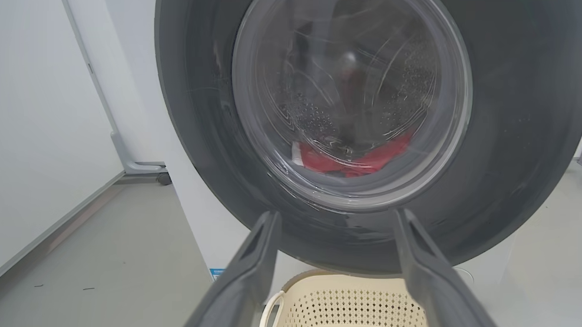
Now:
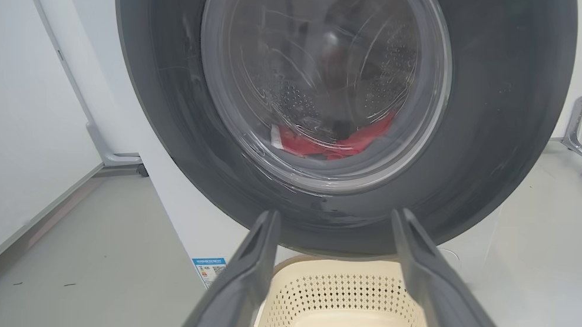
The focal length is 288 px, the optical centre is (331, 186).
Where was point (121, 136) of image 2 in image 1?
[144, 145]
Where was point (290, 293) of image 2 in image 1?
[304, 307]
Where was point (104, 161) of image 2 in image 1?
[126, 169]
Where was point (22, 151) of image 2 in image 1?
[49, 158]
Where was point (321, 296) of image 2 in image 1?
[334, 310]
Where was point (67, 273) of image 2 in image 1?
[86, 277]
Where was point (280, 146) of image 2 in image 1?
[300, 163]
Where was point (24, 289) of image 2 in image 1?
[44, 291]
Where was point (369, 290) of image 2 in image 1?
[382, 306]
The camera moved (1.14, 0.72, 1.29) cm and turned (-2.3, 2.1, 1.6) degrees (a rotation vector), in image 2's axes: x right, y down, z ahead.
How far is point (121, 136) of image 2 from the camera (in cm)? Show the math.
In image 1: (144, 145)
Lens distortion: small
Corrected for the turn = (144, 145) rotated by (2.3, -2.1, -1.6) degrees = (126, 138)
Shift in x = 126 - 121 = 5 px, too small to triangulate
Estimated depth ≈ 117.4 cm
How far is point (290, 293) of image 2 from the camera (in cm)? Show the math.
In image 1: (304, 307)
Lens distortion: small
Corrected for the turn = (304, 307) rotated by (2.3, -2.1, -1.6) degrees = (297, 295)
Shift in x = 297 - 290 = 7 px, too small to triangulate
Estimated depth ≈ 53.4 cm
